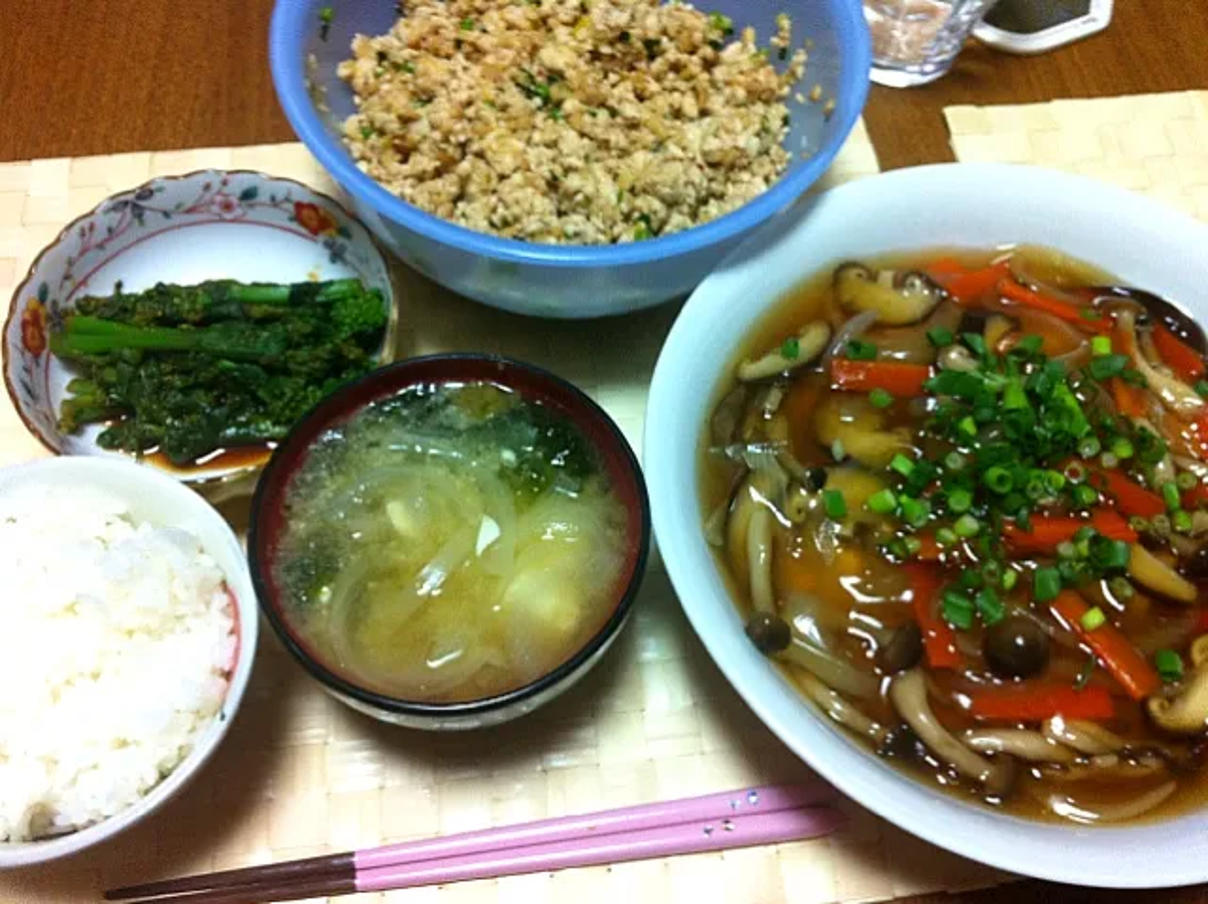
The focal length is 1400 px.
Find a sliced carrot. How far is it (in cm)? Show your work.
Position in the image: (1040, 703)
Edges: (969, 704), (1114, 704)
Apparent size = 1114 - 969 = 145 px
Physical size: about 4.2 cm
Depth = focal length * physical size / apparent size = 1400 * 4.2 / 145 = 40.6 cm
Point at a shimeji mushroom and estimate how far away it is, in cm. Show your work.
Position in the image: (944, 740)
Edges: (891, 684), (1006, 793)
Apparent size = sqrt((1006 - 891)^2 + (793 - 684)^2) = 158 px
Physical size: about 4.5 cm
Depth = focal length * physical size / apparent size = 1400 * 4.5 / 158 = 39.9 cm
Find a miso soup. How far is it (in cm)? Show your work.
Position in the image: (450, 542)
Edges: (280, 584), (623, 508)
Apparent size = sqrt((623 - 280)^2 + (584 - 508)^2) = 351 px
Physical size: about 10.2 cm
Depth = focal length * physical size / apparent size = 1400 * 10.2 / 351 = 40.7 cm
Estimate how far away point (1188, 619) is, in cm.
41.6
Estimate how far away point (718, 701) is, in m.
0.43
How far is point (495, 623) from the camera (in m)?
0.40
